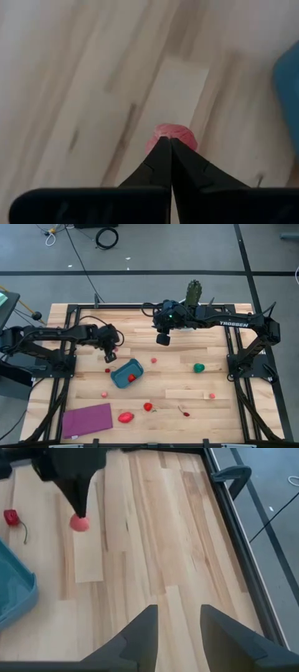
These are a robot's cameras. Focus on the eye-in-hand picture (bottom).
[INFO] horizontal and vertical fingertip correction for the red cherry near <11, 516>: Left: 24.2 cm, up: 1.7 cm.
[INFO] axial distance tip to the red cherry near <11, 516>: 25.8 cm.
